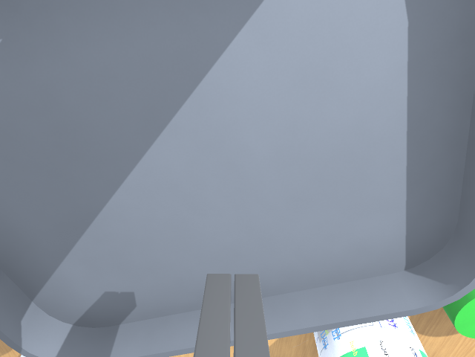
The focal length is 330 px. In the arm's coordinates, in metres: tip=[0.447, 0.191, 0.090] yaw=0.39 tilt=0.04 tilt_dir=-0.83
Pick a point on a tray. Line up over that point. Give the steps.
Tray: pixel (230, 166)
Spot straight below the gripper: (232, 175)
Gap right in the image ≈ -0.001 m
Gap up in the image ≈ 0.006 m
Image right, in the arm's axes = (cos(yaw), sin(yaw)) = (cos(0.39), sin(0.39)) = (0.925, 0.380)
Image up, in the arm's axes = (-sin(yaw), cos(yaw)) = (-0.380, 0.925)
Move = gap right · image right + gap up · image up = -0.001 · (0.925, 0.380) + 0.006 · (-0.380, 0.925) = (-0.003, 0.005) m
New position = tip + move = (0.447, 0.191) + (-0.003, 0.005) = (0.444, 0.196) m
Distance to move = √((-0.003)² + 0.005²) = 0.006 m
Already lined up (within 0.02 m)? 0.006 < 0.02, so yes
